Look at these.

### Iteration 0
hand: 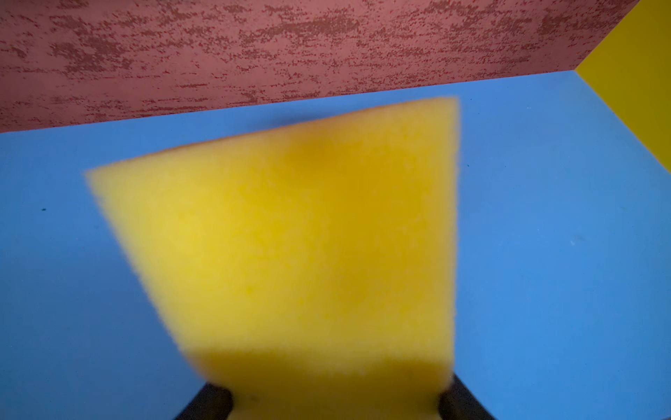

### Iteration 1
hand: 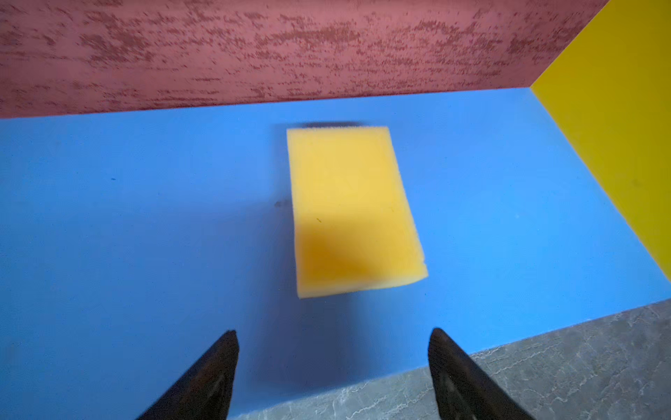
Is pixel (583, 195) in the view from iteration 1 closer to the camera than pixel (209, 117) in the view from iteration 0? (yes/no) no
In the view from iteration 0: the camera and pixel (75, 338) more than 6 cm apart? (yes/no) yes
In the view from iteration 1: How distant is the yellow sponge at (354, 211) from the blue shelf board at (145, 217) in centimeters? 13.5 cm
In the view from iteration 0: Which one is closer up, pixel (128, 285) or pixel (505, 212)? pixel (128, 285)
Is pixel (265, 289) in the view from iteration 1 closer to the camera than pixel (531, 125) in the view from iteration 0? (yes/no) yes
